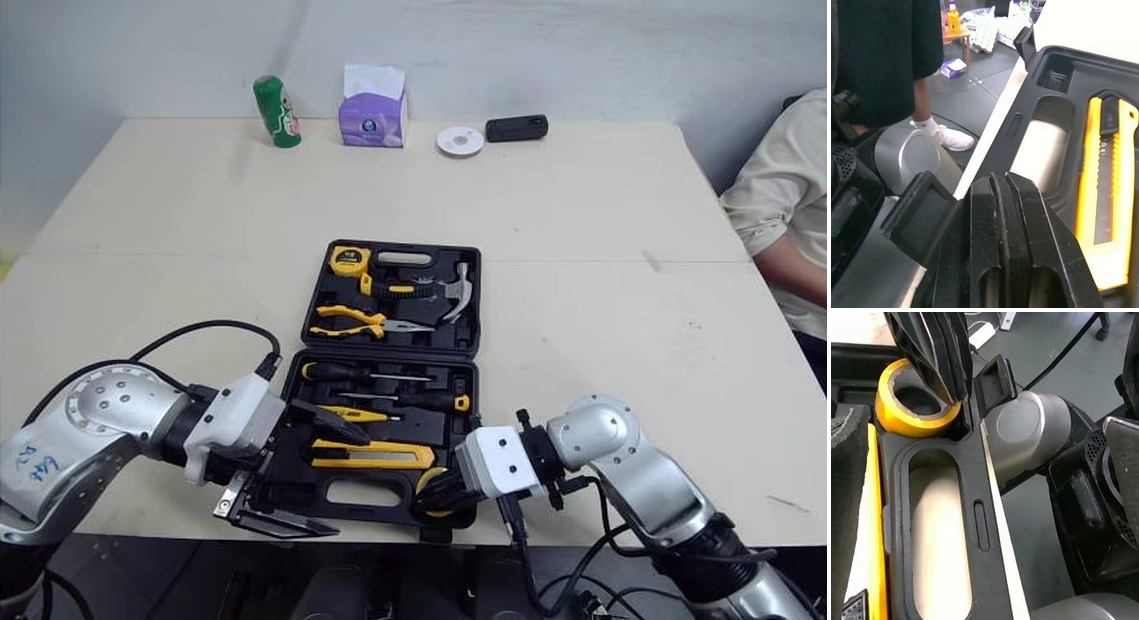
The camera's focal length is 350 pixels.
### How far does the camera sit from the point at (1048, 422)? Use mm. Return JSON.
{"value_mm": 382}

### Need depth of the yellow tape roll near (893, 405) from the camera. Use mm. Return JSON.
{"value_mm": 171}

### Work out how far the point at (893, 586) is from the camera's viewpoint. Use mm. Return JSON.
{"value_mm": 137}

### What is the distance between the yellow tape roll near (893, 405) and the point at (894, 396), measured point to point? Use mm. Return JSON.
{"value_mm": 7}

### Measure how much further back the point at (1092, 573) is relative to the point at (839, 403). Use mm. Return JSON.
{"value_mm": 142}

